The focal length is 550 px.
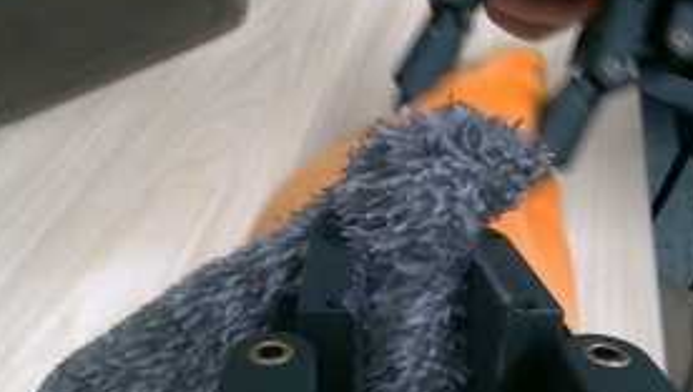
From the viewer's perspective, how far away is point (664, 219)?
3.973 feet

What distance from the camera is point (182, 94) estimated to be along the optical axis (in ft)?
1.037

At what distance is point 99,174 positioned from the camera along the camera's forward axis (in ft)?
0.895

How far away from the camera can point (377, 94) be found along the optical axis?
0.338 meters

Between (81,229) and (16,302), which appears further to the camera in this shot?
(81,229)

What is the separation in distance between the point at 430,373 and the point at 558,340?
0.80 inches

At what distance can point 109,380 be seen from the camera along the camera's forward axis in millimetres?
87

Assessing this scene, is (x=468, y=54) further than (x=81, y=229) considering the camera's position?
Yes

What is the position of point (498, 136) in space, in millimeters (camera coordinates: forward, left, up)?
(116, -32, 12)

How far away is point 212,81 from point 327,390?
277 mm

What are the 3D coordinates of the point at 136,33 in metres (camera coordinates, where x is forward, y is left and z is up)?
(0.320, 0.120, 0.092)

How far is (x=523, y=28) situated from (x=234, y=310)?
191 mm

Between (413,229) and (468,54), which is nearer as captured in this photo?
(413,229)

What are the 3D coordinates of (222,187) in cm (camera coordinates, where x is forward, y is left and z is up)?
(27.8, 6.3, 0.4)

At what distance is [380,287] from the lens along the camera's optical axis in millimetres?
94

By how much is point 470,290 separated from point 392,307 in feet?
0.045

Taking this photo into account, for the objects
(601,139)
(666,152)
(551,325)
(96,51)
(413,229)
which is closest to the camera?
(551,325)

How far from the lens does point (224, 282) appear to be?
0.101 m

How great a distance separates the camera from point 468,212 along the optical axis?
0.330ft

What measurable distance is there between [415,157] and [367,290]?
31mm

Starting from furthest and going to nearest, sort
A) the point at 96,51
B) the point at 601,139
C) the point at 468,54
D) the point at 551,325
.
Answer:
the point at 468,54 > the point at 601,139 > the point at 96,51 > the point at 551,325

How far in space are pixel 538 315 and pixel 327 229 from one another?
0.046 meters

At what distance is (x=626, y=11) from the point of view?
159 mm
